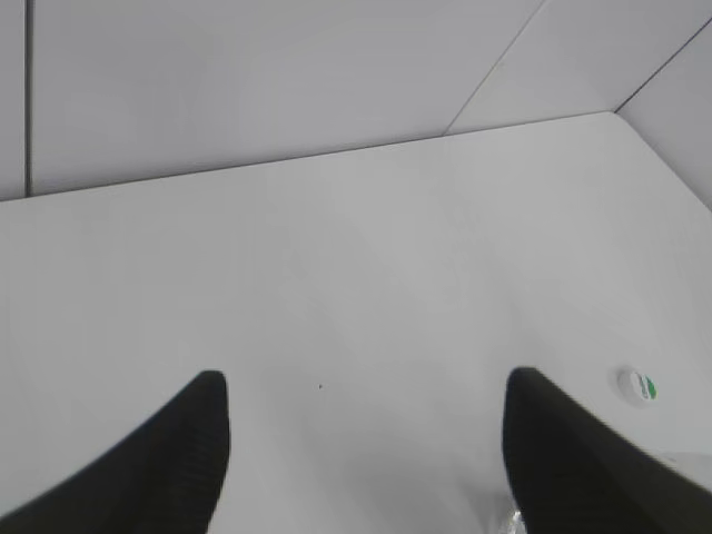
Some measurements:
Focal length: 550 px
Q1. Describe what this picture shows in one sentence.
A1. A dark gripper is seen over a plain pale surface with pale panels behind it, a small round white object with a green mark on the right, and something shiny partly hidden at the bottom.

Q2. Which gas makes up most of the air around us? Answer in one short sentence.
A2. Nitrogen makes up most of the air.

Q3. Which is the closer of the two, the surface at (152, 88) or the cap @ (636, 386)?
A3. surface at (152, 88)

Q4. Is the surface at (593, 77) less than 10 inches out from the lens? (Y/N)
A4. N

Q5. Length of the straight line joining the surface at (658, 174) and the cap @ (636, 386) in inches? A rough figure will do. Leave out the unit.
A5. 16

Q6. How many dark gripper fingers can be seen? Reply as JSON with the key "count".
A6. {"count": 2}

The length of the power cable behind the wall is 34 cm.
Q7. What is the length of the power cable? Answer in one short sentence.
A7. The power cable is 34 cm long.

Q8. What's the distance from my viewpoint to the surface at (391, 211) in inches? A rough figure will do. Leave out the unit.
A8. 19

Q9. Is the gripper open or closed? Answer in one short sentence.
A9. The gripper is open.

